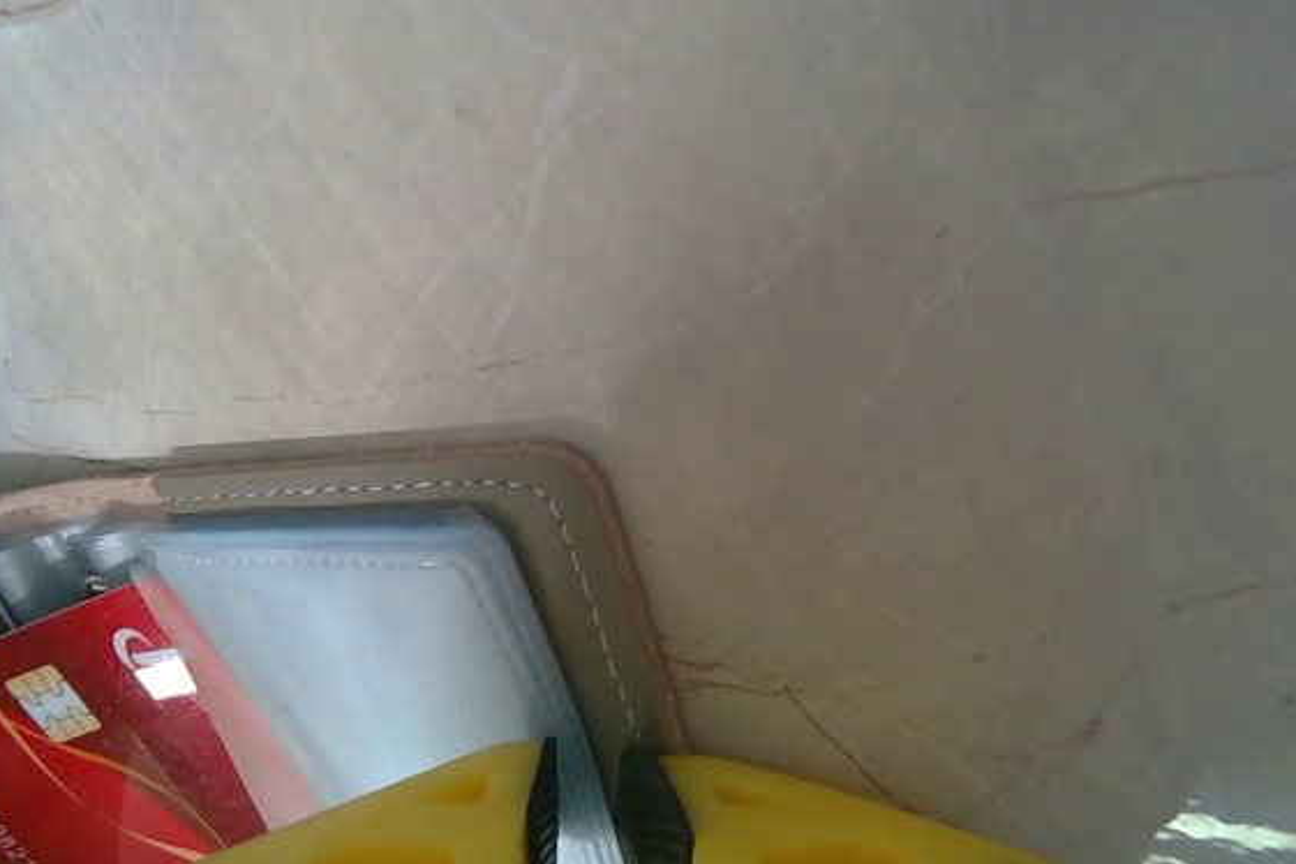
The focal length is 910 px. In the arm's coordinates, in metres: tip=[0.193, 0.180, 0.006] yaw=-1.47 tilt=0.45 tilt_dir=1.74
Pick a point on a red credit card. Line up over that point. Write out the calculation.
Red credit card: at (61, 740)
Going straight down, the gripper lands at: (606, 786)
Error right in the picture ≈ -0.073 m
Error up in the picture ≈ -0.014 m, ignoring height (the point only appears above the landing spot because of the viewpoint)
Picture right, in the arm's axes = (cos(yaw), sin(yaw)) = (cos(-1.47), sin(-1.47)) = (0.101, -0.995)
Picture up, in the arm's axes = (-sin(yaw), cos(yaw)) = (0.995, 0.101)
Move = error right × picture right + error up × picture up = -0.073 × (0.101, -0.995) + (-0.014) × (0.995, 0.101) = (-0.021, 0.071) m
Target = tip + move = (0.193, 0.180) + (-0.021, 0.071) = (0.172, 0.251) m
Length of the move = √((-0.021)² + 0.071²) = 0.074 m
Lined up before moving (within 0.02 m)? 0.074 ≥ 0.02, so no
